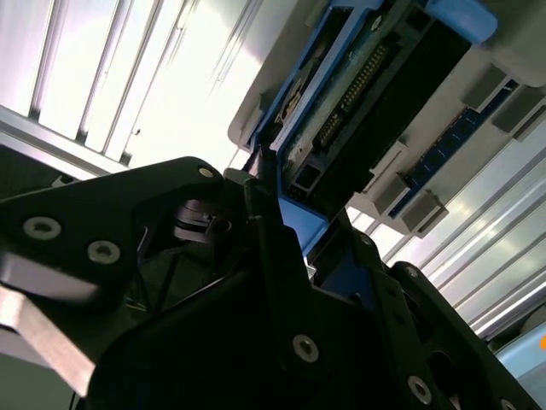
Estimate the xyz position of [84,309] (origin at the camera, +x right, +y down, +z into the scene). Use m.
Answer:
(-0.036, 0.020, 0.064)

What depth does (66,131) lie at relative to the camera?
0.291m

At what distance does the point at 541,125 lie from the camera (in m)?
0.287

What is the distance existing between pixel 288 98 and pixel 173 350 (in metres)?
0.157

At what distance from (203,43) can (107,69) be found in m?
0.080

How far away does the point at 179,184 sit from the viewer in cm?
9.6

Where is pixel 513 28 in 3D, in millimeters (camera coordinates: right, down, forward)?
(87, -63, 121)

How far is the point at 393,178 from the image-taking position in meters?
0.303

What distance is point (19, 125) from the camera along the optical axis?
0.944ft

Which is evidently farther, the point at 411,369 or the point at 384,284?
the point at 384,284

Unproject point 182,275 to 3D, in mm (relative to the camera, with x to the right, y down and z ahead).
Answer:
(-375, 302, 1421)

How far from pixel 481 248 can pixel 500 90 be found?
0.599 feet

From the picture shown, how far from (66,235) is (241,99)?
0.755ft

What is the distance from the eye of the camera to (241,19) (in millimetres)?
247

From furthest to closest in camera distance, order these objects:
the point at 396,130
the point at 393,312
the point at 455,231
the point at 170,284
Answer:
the point at 170,284, the point at 455,231, the point at 396,130, the point at 393,312

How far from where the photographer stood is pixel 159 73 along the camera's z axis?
10.51 inches

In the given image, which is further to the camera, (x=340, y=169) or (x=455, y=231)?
(x=455, y=231)

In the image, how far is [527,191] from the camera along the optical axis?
1.054ft

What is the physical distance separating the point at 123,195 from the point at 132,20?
221 millimetres

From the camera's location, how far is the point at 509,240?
1.150 ft

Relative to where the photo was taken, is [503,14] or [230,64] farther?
[230,64]

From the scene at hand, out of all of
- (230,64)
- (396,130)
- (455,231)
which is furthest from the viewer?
(455,231)

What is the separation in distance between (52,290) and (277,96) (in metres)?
0.181
